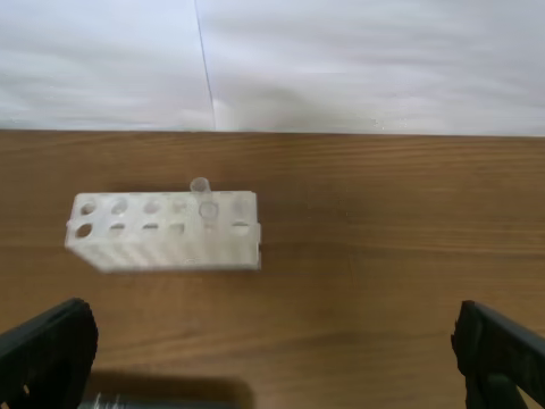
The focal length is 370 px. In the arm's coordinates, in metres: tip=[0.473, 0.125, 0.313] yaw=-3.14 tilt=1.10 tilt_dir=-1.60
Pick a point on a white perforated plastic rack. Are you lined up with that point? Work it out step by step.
White perforated plastic rack: at (175, 231)
Going straight down, the gripper lands at: (274, 385)
Error right in the image ≈ -0.103 m
Error up in the image ≈ 0.128 m
Image right, in the arm's axes = (cos(yaw), sin(yaw)) = (cos(-3.14), sin(-3.14)) = (-1.000, -0.002)
Image up, in the arm's axes = (-sin(yaw), cos(yaw)) = (0.002, -1.000)
Move = error right × image right + error up × image up = -0.103 × (-1.000, -0.002) + 0.128 × (0.002, -1.000) = (0.103, -0.128) m
Goal = tip + move = (0.473, 0.125) + (0.103, -0.128) = (0.576, -0.003) m
Length of the move = √(0.103² + (-0.128)²) = 0.164 m
Lined up (within 0.02 m)? 0.164 ≥ 0.02, so no
